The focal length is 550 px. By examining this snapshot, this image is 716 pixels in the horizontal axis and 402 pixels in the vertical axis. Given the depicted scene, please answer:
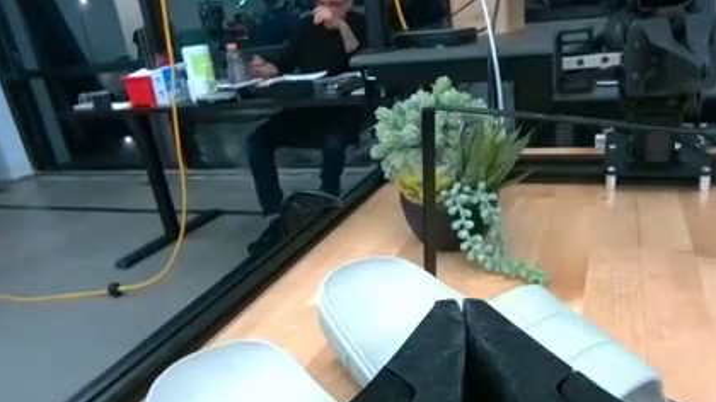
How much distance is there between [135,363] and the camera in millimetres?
444

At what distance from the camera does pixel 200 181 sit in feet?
14.558

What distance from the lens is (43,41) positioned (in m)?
4.845

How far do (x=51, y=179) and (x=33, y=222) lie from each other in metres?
1.076

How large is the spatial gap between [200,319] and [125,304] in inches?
102.78

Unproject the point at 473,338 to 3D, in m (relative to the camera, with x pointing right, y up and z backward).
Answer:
(0.018, -0.021, -0.083)

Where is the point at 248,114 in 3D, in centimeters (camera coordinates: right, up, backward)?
(-54.0, 42.6, -284.8)

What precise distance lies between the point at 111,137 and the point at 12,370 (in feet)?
9.698

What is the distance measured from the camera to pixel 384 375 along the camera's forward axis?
0.071 metres

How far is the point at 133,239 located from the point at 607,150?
3521 millimetres

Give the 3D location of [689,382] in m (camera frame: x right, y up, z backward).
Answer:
(0.218, -0.119, -0.336)

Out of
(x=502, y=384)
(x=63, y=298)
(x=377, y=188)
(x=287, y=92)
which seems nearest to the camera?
(x=502, y=384)

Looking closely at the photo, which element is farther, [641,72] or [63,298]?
[63,298]

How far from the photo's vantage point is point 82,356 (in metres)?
2.445

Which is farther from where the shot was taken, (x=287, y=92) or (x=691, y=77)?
(x=287, y=92)

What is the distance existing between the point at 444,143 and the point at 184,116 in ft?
8.203

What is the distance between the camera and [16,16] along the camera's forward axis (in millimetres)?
4864

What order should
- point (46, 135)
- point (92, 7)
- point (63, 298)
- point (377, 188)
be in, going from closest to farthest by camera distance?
point (377, 188) → point (63, 298) → point (92, 7) → point (46, 135)

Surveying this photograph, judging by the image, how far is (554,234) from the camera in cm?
58.3

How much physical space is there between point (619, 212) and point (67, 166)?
5656mm

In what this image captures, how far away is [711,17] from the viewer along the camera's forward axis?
1.383 ft

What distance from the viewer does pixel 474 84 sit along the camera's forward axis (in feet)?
3.635

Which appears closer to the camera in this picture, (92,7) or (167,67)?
(167,67)
